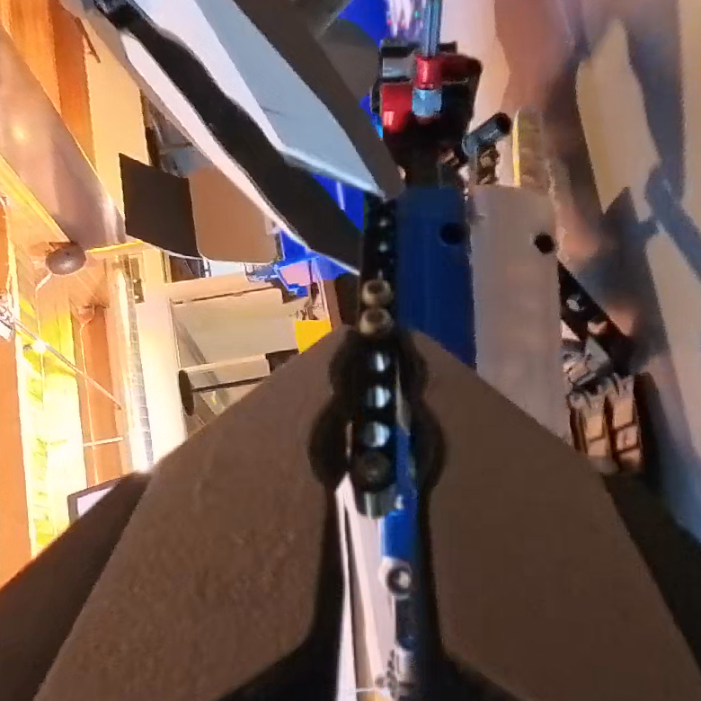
What depth does the camera see pixel (333,88) at, in centimeters?
Answer: 15.6 centimeters
Along the viewing direction, how far away is pixel (421,617), in centimeters?
Answer: 7.3 centimeters
i need the depth for pixel (641,189)
In centimeters, please.
Answer: 17.0 centimeters
